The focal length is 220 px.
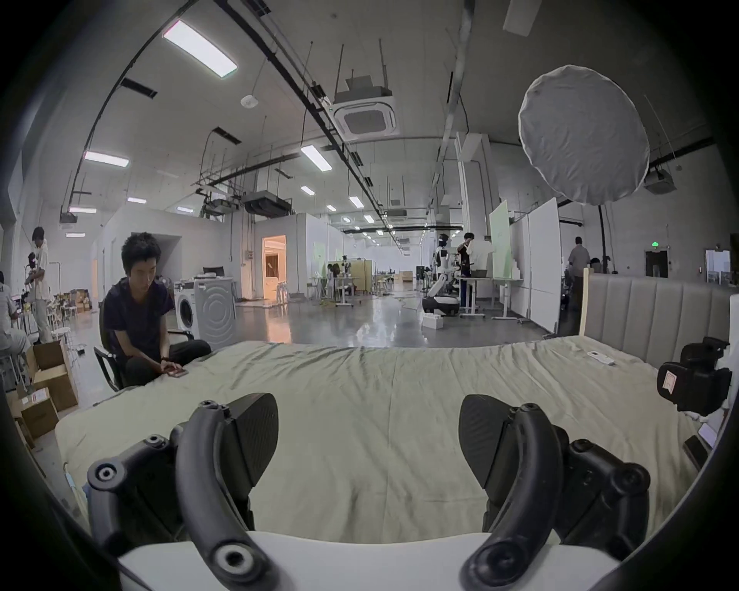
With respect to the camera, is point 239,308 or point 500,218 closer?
point 500,218

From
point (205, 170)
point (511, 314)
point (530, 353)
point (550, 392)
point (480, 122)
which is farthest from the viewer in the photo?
point (205, 170)

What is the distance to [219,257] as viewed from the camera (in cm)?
641.1

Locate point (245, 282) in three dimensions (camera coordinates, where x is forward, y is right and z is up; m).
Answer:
(6.790, -4.269, 0.491)

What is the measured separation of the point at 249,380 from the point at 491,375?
84.3 cm

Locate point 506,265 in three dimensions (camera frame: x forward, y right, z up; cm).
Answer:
(344.1, 246.9, 55.5)

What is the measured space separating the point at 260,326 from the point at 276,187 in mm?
5237

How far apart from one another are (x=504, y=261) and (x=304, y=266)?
5.82 meters

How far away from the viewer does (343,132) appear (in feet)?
9.88

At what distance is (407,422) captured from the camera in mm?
465

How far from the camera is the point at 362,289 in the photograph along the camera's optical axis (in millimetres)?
7250

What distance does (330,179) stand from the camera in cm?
685.3

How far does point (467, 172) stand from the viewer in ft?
17.30

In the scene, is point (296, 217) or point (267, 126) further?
point (296, 217)

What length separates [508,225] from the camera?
129.86 inches

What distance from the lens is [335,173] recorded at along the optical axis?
653.2cm

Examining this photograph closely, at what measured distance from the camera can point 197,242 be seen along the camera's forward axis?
18.027ft

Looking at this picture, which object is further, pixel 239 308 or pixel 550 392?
pixel 239 308

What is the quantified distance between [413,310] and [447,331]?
1.67m

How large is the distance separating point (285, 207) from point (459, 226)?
591.9 centimetres

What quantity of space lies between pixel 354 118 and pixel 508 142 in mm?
5288

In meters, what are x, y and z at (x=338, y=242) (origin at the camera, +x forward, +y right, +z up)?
(7.755, -1.145, 1.971)

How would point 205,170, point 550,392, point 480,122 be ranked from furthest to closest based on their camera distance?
point 205,170
point 480,122
point 550,392
